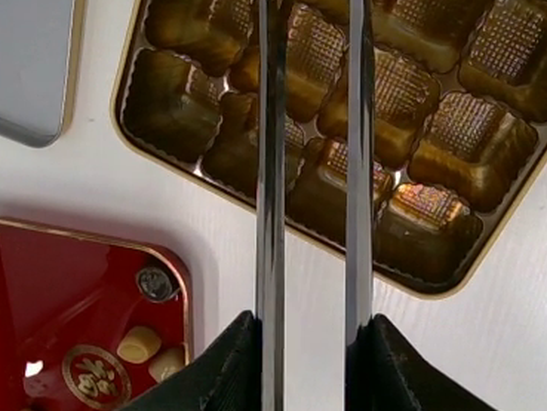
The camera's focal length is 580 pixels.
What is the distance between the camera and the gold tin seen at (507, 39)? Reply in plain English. Roughly 0.254m.
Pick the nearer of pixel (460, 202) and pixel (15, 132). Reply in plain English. Pixel (460, 202), I think.
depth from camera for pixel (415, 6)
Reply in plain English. Looks like 0.258m.
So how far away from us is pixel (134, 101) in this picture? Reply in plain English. Somewhere near 0.279m.
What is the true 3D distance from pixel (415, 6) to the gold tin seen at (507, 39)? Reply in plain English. approx 0.043m
